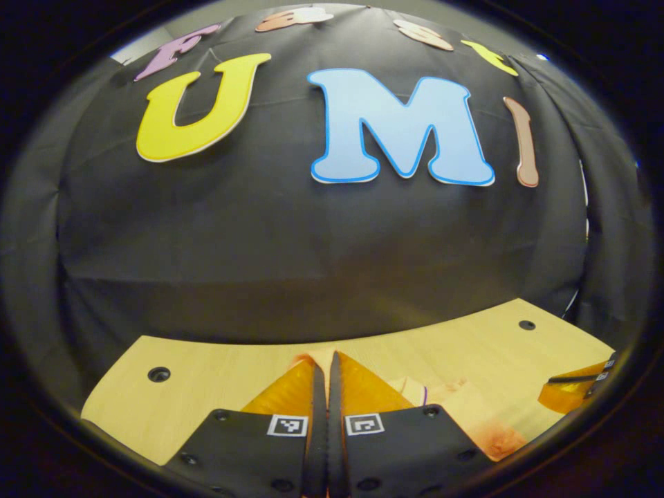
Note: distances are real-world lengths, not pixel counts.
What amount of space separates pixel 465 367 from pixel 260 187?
493 mm

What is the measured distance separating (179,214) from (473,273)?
60.9 cm

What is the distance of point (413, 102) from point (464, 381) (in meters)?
0.565

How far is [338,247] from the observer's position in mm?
369

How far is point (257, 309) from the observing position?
1.226 feet

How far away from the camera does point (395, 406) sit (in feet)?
0.233

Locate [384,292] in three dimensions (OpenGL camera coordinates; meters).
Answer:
(0.099, -0.091, -0.395)

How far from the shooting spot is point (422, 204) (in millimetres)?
369

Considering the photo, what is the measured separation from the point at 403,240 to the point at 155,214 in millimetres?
469

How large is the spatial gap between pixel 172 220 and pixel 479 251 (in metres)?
0.620

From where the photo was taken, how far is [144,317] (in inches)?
13.65

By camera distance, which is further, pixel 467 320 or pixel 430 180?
pixel 467 320

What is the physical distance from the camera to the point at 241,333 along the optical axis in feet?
1.246

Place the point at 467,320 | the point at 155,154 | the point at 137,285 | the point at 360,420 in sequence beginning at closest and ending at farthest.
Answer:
the point at 360,420
the point at 155,154
the point at 137,285
the point at 467,320

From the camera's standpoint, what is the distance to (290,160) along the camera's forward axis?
0.336 m

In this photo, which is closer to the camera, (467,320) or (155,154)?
(155,154)

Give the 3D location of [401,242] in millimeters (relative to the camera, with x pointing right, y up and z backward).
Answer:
(124, 14, -380)

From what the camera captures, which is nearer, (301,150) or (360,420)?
(360,420)

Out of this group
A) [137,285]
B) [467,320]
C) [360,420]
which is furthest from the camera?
[467,320]

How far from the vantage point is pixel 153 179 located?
0.999ft

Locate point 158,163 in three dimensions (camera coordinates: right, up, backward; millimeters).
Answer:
(-333, 193, -300)

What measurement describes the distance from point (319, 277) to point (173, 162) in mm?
371

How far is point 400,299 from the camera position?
1.321 ft
